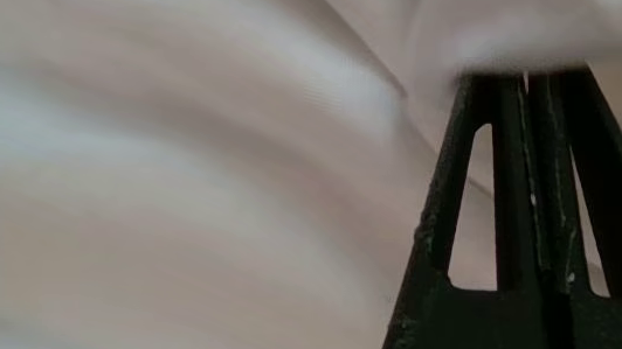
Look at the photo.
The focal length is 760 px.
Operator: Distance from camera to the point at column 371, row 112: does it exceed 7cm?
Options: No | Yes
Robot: Yes
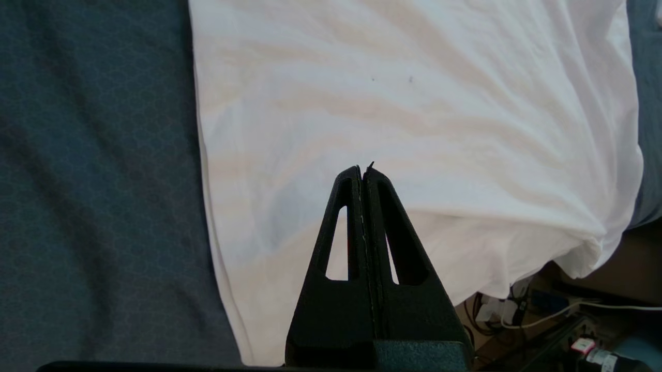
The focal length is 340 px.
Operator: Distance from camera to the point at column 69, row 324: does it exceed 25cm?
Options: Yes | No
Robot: No
